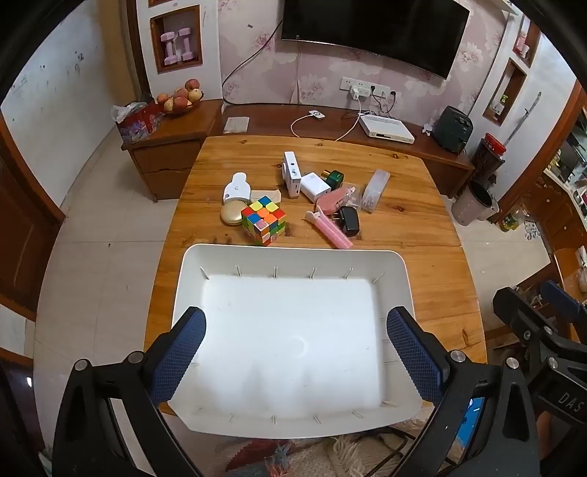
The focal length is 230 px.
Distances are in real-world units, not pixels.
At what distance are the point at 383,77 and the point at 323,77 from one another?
15.54 inches

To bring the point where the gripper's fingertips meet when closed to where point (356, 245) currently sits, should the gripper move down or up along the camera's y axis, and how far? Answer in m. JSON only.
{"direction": "up", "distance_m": 0.035}

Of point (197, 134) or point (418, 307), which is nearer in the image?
point (418, 307)

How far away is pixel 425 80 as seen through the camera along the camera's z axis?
1011 millimetres

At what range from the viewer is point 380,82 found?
1.090 m

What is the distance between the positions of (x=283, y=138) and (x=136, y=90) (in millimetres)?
2755

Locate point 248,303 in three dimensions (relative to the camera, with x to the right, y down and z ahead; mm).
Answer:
(-71, 91, 340)

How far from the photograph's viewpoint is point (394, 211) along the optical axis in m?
0.470

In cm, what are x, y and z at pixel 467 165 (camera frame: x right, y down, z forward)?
(124.3, -57.6, 119.0)

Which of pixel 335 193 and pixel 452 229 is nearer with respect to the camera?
pixel 335 193

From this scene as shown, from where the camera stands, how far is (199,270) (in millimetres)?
329

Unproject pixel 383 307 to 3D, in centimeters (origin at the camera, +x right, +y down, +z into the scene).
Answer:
(14.7, 10.3, 34.3)

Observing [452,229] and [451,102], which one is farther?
[451,102]

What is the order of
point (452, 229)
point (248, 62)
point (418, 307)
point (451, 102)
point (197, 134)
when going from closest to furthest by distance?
point (418, 307)
point (452, 229)
point (197, 134)
point (248, 62)
point (451, 102)

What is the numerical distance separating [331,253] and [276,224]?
0.111 meters

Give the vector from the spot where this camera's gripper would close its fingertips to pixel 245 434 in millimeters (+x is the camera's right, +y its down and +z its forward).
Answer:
(-58, 189, 61)

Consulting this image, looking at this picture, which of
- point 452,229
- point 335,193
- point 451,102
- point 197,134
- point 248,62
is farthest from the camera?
point 451,102

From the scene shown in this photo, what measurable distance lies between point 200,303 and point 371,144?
1152mm

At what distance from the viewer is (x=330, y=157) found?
0.541 meters

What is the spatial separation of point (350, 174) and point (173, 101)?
999mm

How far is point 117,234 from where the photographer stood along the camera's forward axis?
43.26 inches

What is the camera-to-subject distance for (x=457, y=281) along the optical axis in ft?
1.289

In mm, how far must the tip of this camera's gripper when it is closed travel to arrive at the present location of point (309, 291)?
233

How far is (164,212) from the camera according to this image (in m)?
1.199

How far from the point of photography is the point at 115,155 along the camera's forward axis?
148.3cm

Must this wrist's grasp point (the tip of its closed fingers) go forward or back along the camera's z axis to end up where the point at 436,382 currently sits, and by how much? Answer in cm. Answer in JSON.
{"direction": "back", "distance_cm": 7.1}

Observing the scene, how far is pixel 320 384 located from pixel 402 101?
166.2cm
